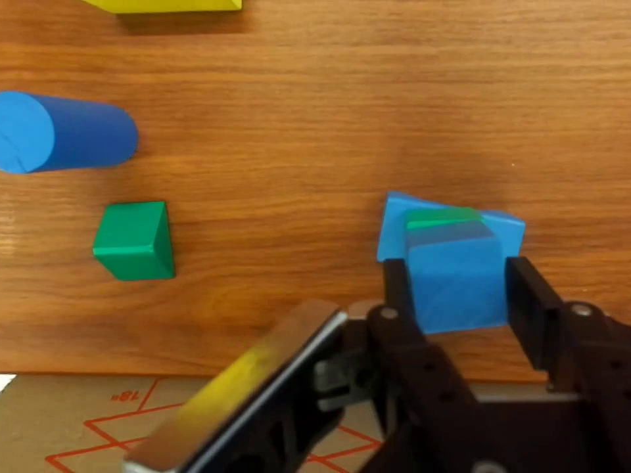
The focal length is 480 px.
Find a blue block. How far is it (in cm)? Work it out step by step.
Pixel: (40, 133)
Opposite edges: (50, 170), (60, 97)
Span in pixels = √((60 − 50)² + (170 − 97)²) = 74 px
Physical span ≈ 2.9 cm
Distance = focal length × physical span / span in pixels = 480 × 2.9 / 74 = 18.8 cm
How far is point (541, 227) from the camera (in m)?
0.237
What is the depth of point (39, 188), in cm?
24.2
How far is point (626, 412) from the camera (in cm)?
8.4
